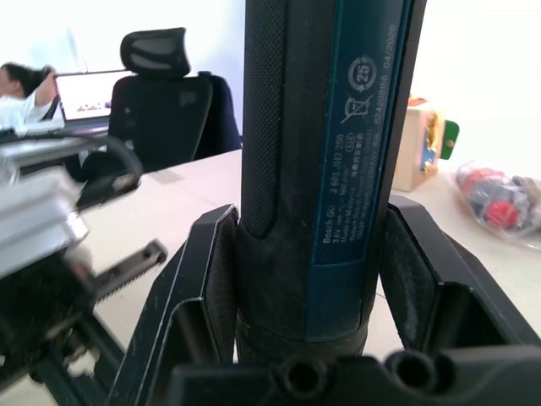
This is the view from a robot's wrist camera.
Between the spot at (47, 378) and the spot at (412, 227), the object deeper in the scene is the spot at (47, 378).
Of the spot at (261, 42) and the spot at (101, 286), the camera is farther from the spot at (101, 286).
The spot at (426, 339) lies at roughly 6 centimeters from the camera.
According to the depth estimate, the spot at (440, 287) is 6 centimeters from the camera.
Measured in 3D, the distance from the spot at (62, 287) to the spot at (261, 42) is 13 centimeters.
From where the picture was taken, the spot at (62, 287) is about 14 centimeters away.
